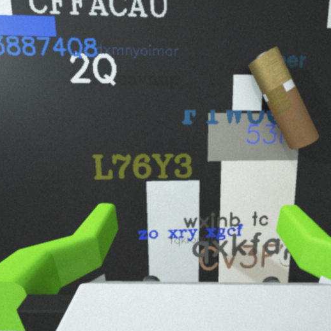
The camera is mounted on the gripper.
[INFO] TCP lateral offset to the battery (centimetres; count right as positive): +6.1
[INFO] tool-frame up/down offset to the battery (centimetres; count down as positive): -6.2
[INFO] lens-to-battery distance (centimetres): 14.3
